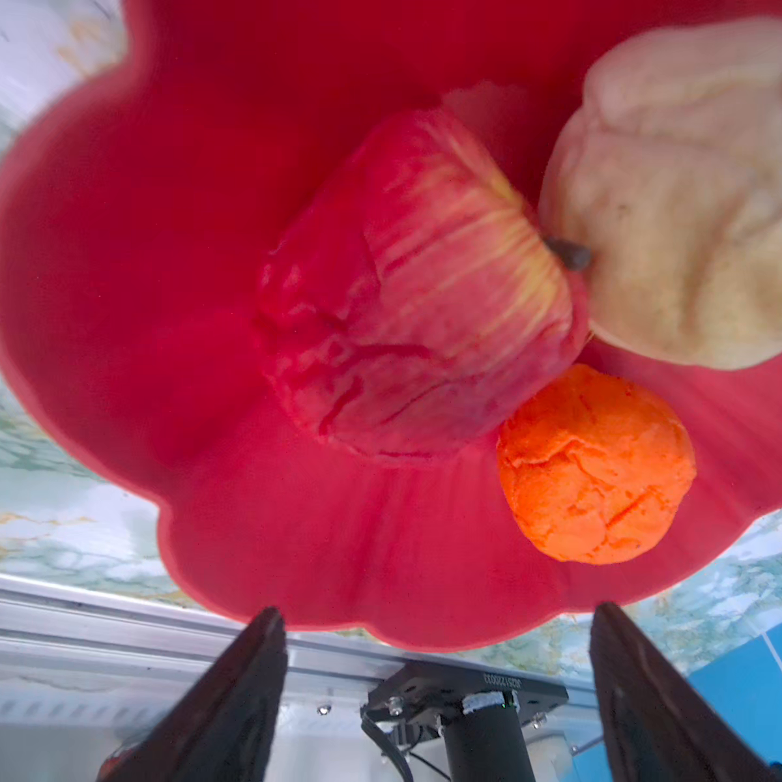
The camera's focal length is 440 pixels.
What move in the plane at right angles to the fingers makes the tool tip face the red flower-shaped plate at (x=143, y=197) head-on in inches? 2.0 in to the left, then 3.2 in up
What left/right and up/down correction puts the red fruit dead ahead of the jaws in inches? 0.1 in to the left, then 2.6 in up
distance from camera to the red flower-shaped plate in inches? 3.0 in
Along the line the hand is pointing, how far ahead of the fingertips does the red fruit lie in inches? 0.4 in
